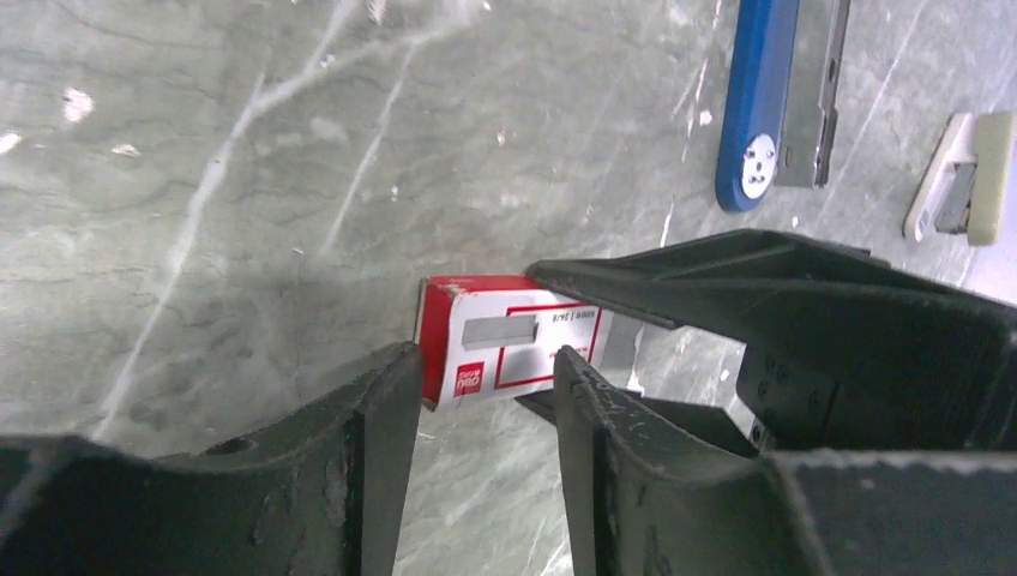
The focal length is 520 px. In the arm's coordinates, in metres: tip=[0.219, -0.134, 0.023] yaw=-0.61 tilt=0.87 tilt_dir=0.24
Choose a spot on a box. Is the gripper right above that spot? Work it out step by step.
Box: at (495, 324)
Spot straight below the gripper: (474, 345)
Offset right in the picture ≈ 0.008 m
Offset up in the picture ≈ 0.006 m
Picture right, in the arm's axes = (cos(yaw), sin(yaw)) = (cos(-0.61), sin(-0.61)) = (0.820, -0.573)
Picture up, in the arm's axes = (-sin(yaw), cos(yaw)) = (0.573, 0.820)
Move = offset right × picture right + offset up × picture up = 0.008 × (0.820, -0.573) + 0.006 × (0.573, 0.820) = (0.010, 0.000) m
Target = tip + move = (0.219, -0.134) + (0.010, 0.000) = (0.229, -0.134) m
Length of the move = √(0.010² + 0.000²) = 0.010 m
Lined up (within 0.02 m)? 0.010 < 0.02, so yes
